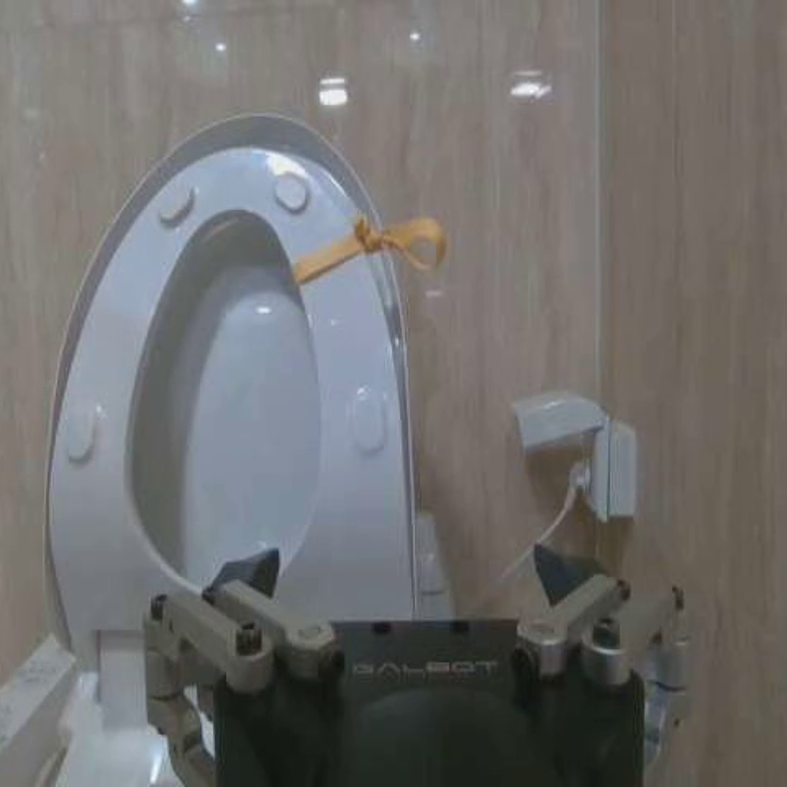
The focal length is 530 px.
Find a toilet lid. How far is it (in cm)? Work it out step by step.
Position in the image: (228, 409)
Edges: (56, 391), (404, 372)
Size in the image = √((404 − 56)² + (391 − 372)²) = 349 px
Actual size ≈ 37.4 cm
Depth = focal length × actual size ÷ size in the image = 530 × 37.4 ÷ 349 = 56.8 cm
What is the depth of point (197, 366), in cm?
60.8
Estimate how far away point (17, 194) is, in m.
0.88
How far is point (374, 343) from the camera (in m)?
0.53
